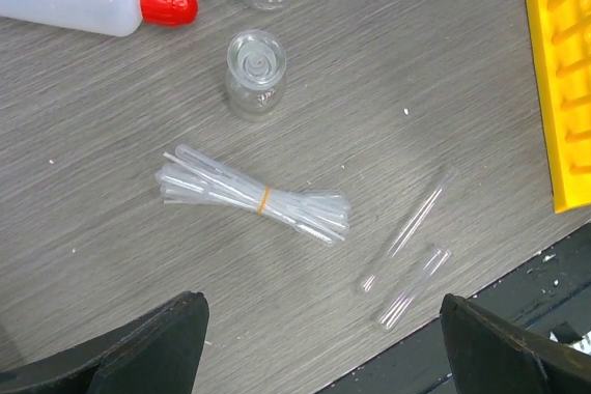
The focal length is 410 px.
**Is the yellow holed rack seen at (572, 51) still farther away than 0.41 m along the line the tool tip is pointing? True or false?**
false

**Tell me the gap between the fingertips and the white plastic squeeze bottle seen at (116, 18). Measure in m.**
About 0.279 m straight-line.

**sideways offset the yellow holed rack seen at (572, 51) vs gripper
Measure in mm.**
Maybe 242 mm to the right.

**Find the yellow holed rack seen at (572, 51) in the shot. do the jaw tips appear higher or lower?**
In the shot, the jaw tips appear lower than the yellow holed rack seen at (572, 51).

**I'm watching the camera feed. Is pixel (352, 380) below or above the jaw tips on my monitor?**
Pixel (352, 380) appears below the jaw tips in the shot.

